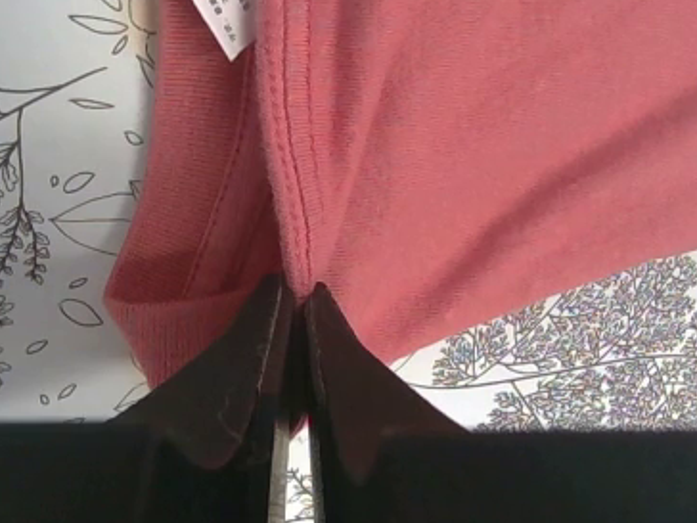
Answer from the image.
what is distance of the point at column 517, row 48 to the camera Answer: 165 mm
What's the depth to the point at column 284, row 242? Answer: 141 mm
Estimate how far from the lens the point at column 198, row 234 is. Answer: 153 mm
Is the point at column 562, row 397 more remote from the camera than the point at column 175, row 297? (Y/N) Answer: Y
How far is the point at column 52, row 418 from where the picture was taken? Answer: 168 mm
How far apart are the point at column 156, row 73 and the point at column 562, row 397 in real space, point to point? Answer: 150 mm
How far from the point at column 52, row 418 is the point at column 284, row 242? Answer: 72 mm
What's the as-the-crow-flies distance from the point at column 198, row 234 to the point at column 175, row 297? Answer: 14 mm
